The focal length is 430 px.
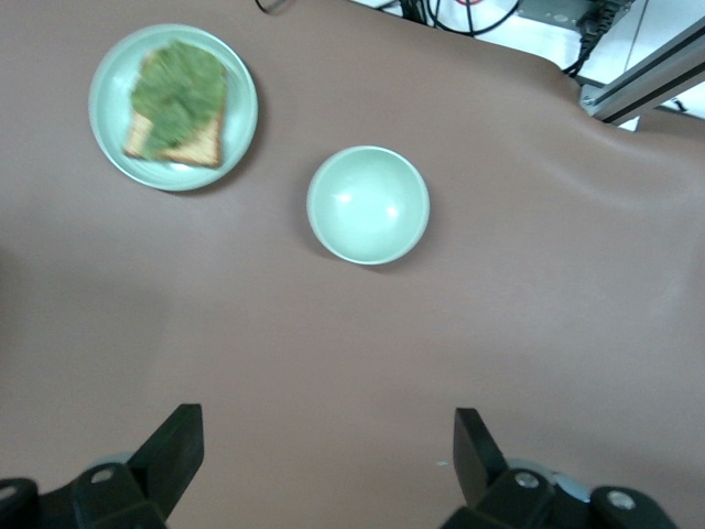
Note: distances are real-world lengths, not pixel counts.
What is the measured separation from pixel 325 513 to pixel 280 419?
0.437ft

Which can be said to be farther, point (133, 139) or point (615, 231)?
point (615, 231)

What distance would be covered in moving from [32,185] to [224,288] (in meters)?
0.274

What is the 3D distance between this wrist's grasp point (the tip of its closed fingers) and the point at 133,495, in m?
0.081

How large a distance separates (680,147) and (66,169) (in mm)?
789

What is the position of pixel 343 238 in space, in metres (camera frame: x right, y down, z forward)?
(-0.016, -0.037, 0.522)

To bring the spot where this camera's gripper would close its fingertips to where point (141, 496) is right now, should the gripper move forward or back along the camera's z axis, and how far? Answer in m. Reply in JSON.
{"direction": "back", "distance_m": 0.072}

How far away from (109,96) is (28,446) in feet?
1.473

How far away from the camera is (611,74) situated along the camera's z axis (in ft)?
1.789

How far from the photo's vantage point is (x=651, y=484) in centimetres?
55.0

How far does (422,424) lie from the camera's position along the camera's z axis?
1.782 feet

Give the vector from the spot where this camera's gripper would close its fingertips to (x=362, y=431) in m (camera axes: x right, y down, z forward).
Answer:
(0.019, 0.144, 0.377)

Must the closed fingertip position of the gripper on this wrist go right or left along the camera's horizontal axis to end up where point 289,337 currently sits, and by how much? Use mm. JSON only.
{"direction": "left", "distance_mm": 74}

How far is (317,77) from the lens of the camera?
54.2 cm

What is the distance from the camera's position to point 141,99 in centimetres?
50.7

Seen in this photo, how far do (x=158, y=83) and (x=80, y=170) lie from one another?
0.150 m

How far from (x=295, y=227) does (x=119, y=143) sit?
241mm

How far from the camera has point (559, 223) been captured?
1.798 feet

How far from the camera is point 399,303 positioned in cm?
54.3

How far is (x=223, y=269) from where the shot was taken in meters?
0.538

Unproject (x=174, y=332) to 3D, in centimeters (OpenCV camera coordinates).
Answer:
(-22.9, 7.9, 53.7)

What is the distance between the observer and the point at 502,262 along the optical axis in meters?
0.546

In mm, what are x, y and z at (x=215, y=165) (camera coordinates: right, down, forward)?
(-172, -127, 521)
